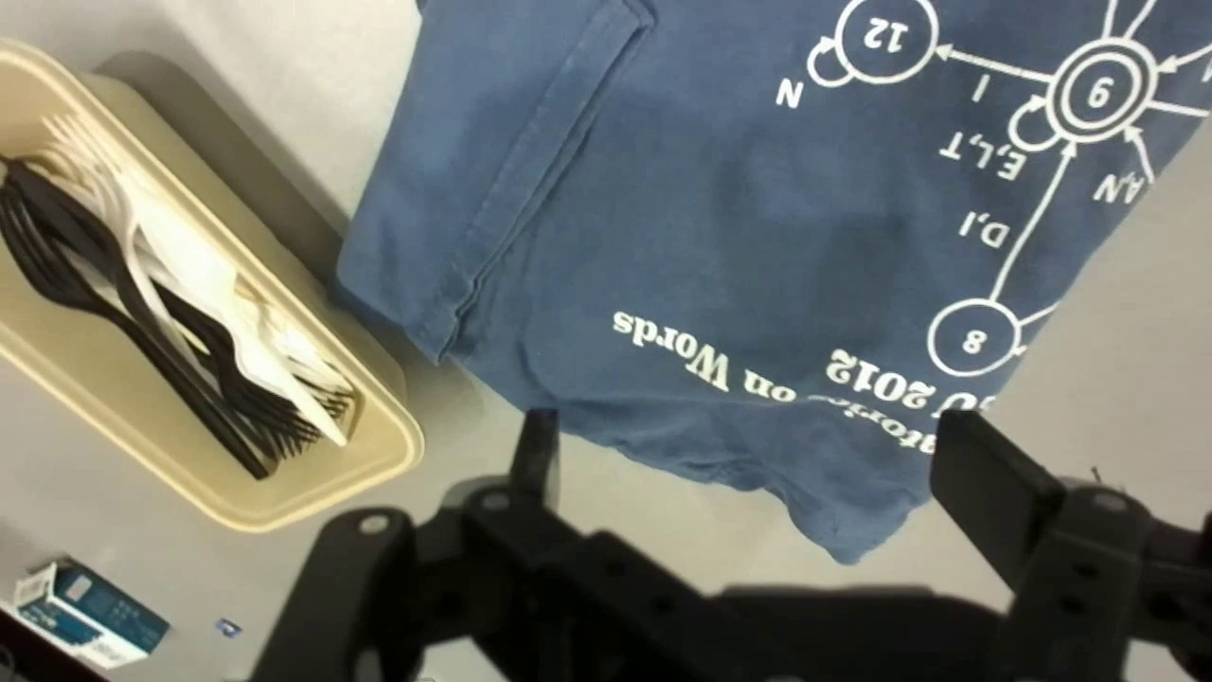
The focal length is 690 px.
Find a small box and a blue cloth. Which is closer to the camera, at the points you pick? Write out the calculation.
Small box: at (69, 602), depth ≈ 51.4 cm
Blue cloth: at (739, 216), depth ≈ 24.3 cm
Compare the depths: 24.3 < 51.4
Answer: blue cloth
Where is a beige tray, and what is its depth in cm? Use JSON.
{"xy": [73, 351], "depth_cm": 35.1}
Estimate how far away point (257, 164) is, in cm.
30.9
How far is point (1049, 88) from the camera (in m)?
0.19
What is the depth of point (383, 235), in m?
0.26
